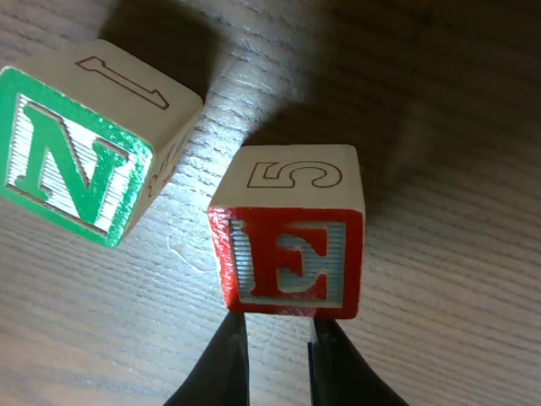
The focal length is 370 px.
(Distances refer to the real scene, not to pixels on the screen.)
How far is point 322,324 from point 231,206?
1.29 inches

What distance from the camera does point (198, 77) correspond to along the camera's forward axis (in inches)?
3.46

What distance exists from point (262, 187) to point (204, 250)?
47 millimetres

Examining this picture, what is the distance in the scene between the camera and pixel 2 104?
2.51 inches

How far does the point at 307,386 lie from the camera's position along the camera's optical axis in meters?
0.146

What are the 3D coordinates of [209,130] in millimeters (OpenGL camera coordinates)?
(-16, 19, -95)

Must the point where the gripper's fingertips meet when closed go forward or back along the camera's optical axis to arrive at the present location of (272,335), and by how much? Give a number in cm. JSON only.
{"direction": "forward", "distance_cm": 3.8}

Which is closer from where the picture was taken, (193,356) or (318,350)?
(318,350)

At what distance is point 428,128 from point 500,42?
0.022m

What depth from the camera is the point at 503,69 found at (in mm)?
78

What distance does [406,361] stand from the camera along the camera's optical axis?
0.130m

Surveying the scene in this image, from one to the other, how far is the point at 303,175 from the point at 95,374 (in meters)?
0.146

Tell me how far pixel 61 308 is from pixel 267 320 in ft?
0.268

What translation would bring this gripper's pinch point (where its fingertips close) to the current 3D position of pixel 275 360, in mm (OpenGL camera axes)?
(3, -26, -45)

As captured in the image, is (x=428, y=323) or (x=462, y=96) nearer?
(x=462, y=96)

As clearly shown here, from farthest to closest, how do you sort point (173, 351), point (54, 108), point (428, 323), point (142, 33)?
1. point (173, 351)
2. point (428, 323)
3. point (142, 33)
4. point (54, 108)

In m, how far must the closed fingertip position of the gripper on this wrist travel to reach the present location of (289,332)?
0.039

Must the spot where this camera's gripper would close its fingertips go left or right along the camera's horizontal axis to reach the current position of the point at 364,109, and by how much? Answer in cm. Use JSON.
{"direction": "right", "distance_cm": 2.3}

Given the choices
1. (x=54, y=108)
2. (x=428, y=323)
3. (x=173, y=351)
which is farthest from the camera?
(x=173, y=351)

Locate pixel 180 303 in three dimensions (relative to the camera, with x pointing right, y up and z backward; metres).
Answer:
(-0.032, -0.036, -0.130)

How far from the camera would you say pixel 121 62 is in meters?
0.080

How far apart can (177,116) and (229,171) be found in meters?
0.017

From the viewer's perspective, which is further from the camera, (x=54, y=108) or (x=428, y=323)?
(x=428, y=323)

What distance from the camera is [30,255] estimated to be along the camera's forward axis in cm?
12.8

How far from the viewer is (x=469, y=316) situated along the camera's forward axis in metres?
0.116

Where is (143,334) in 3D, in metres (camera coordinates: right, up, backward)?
(-0.050, -0.051, -0.143)

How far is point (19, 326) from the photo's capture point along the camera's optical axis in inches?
5.96
